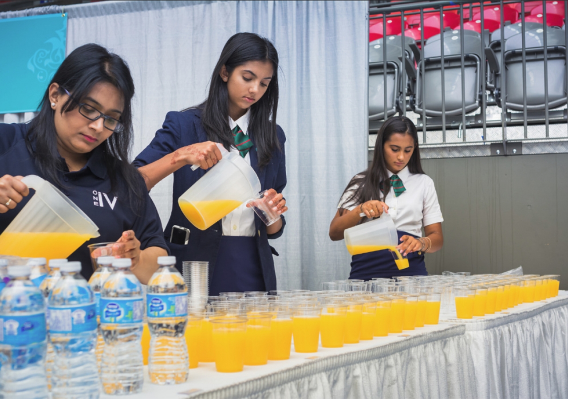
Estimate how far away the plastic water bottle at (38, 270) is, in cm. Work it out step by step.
Opposite edges: (38, 257), (38, 286)
Actual size ≈ 5.7 cm
Size in the image = 286 - 257 = 29 px
Focal length ≈ 540 px
Depth = focal length · actual size / size in the image = 540 · 5.7 / 29 = 106.1 cm
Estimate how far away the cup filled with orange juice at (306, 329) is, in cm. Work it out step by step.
Opposite edges: (307, 306), (305, 352)
Actual size ≈ 11.3 cm
Size in the image = √((307 - 305)² + (352 - 306)²) = 46 px
Depth = focal length · actual size / size in the image = 540 · 11.3 / 46 = 132.7 cm
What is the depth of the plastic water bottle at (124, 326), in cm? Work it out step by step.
Opposite edges: (122, 258), (122, 394)
Actual size ≈ 24.0 cm
Size in the image = 394 - 258 = 136 px
Depth = focal length · actual size / size in the image = 540 · 24.0 / 136 = 95.3 cm
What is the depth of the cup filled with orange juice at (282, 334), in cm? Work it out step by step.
Opposite edges: (282, 310), (279, 360)
Actual size ≈ 11.6 cm
Size in the image = √((282 - 279)² + (360 - 310)²) = 50 px
Depth = focal length · actual size / size in the image = 540 · 11.6 / 50 = 125.3 cm
